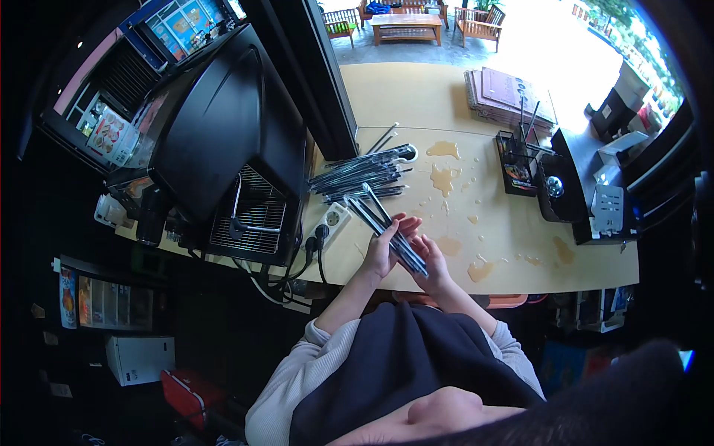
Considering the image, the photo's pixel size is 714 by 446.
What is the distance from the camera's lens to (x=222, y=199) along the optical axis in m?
0.57

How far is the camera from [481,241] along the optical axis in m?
0.53

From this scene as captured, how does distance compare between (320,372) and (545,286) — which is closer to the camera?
(320,372)

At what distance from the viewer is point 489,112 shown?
594mm

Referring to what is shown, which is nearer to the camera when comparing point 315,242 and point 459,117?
point 315,242

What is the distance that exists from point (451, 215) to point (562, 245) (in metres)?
0.37

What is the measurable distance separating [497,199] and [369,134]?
42.7 centimetres

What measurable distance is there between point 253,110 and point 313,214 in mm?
343

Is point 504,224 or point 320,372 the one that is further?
point 504,224

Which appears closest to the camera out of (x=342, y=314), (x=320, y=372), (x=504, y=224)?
(x=320, y=372)

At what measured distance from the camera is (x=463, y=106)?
647 millimetres

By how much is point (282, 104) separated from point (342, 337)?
1.446 ft

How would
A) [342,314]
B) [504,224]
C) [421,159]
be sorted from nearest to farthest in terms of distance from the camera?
[342,314] < [504,224] < [421,159]

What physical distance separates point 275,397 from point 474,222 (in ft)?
1.86

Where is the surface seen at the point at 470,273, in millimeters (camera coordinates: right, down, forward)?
(268, 108, 510)

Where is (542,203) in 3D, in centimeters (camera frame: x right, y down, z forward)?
(49.9, -7.3, 48.1)

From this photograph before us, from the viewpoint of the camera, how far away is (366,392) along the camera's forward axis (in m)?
0.18

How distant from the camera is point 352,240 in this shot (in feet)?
1.91

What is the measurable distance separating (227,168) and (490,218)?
1.965 feet

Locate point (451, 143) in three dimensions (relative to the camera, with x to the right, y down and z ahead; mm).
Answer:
(271, -263, 618)

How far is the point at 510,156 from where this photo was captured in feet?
1.84

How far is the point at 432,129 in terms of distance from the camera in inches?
24.87

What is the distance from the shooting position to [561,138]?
48.4 centimetres
